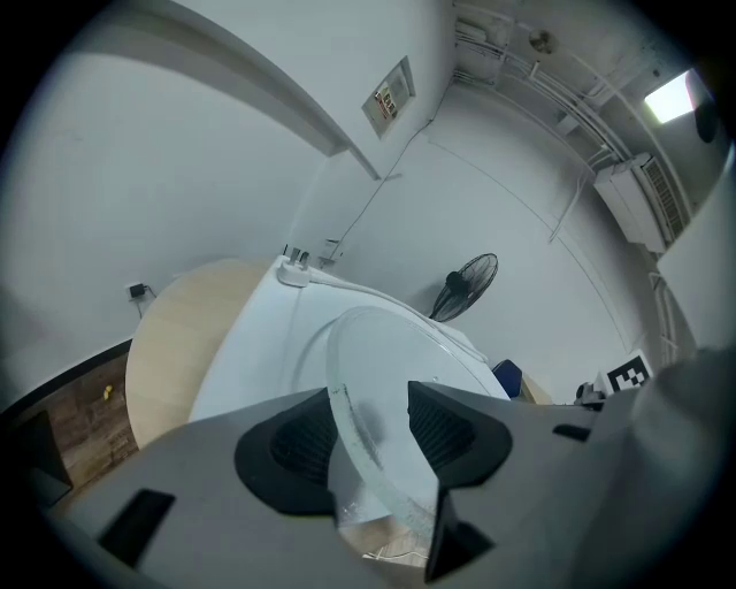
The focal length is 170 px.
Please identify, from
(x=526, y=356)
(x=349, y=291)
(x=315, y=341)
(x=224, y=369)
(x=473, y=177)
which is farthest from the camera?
(x=526, y=356)

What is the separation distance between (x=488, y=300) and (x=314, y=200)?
1.864 m

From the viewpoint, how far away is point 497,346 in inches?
66.47

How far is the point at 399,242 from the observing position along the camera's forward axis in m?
1.694

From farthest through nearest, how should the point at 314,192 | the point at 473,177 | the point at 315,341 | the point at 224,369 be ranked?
the point at 473,177 > the point at 314,192 > the point at 315,341 > the point at 224,369

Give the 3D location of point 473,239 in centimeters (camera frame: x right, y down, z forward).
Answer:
(99.6, -57.4, 149.6)

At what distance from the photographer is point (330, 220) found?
146.2 centimetres

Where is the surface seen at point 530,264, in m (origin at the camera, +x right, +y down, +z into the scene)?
(1.622, -0.354, 1.371)

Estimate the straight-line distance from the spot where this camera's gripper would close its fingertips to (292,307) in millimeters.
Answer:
109

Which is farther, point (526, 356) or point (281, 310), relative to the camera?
point (526, 356)

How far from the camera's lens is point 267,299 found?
15.1 cm

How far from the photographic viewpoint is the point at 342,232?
1.711 m

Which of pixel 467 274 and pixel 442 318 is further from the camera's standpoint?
pixel 442 318

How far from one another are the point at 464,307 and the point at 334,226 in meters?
1.429

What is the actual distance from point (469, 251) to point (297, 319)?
1.794 metres

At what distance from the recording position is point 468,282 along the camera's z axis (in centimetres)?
140.6

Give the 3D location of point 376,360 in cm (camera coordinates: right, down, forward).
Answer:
(0.5, 5.1, 13.9)

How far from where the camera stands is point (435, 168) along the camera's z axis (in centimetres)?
141.3

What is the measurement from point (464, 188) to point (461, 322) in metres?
1.380

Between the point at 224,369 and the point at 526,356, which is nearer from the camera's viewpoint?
the point at 224,369

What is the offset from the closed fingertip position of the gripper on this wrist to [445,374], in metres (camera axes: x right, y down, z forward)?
(0.073, 0.028, 0.060)

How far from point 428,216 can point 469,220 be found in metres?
0.407

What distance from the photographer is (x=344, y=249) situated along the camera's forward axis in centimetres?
185.0

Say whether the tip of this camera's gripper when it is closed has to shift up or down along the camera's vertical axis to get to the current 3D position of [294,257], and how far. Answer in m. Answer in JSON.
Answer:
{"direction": "up", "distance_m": 0.101}

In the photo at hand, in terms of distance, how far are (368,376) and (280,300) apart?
0.110 metres

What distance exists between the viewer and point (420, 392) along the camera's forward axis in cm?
8.5

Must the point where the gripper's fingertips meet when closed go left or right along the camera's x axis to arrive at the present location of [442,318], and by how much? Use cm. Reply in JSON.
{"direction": "right", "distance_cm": 68.5}
